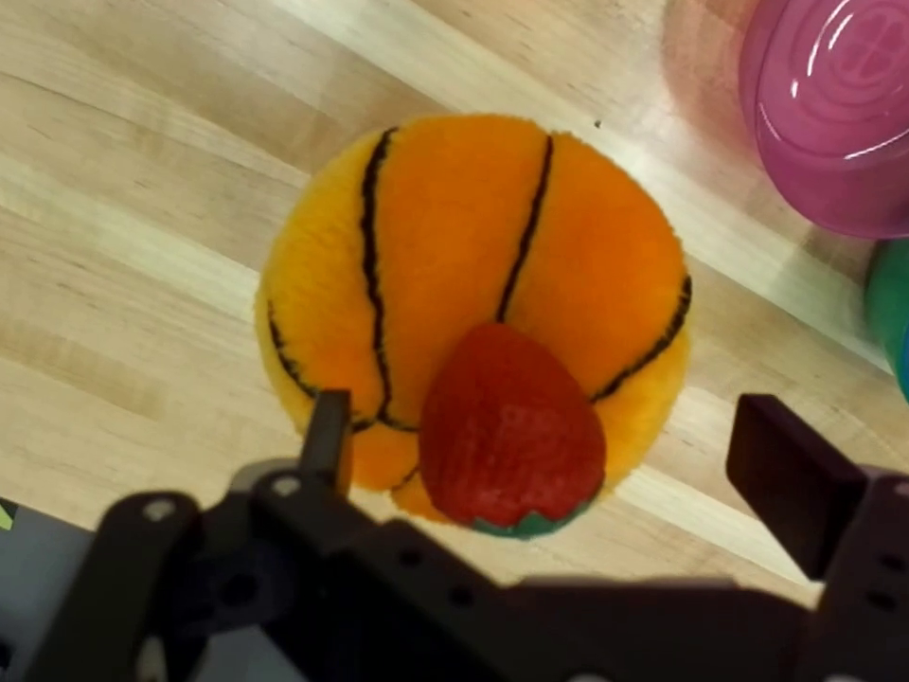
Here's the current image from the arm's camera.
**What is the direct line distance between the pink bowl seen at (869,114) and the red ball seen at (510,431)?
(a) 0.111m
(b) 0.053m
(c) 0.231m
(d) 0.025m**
c

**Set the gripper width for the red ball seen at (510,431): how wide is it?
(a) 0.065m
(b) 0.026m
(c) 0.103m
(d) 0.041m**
d

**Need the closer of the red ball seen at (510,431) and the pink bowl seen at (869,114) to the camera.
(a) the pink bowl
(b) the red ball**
b

